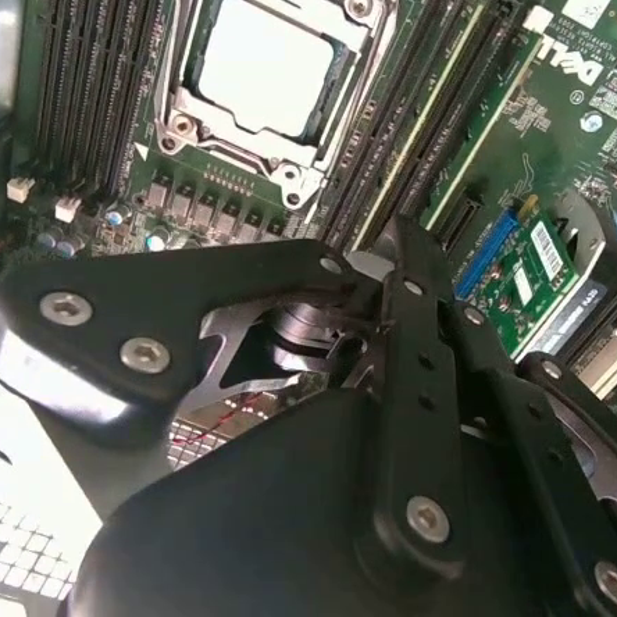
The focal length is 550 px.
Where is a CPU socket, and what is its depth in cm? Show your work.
Position in the image: (280, 39)
Opposite edges: (162, 55), (368, 89)
Size in pixels = √((368 − 162)² + (89 − 55)²) = 209 px
True size ≈ 7.9 cm
Distance from the camera = focal length × true size ÷ size in pixels = 550 × 7.9 ÷ 209 = 20.8 cm
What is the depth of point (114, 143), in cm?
22.8
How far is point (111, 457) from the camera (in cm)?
7.1
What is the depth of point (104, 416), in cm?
6.9
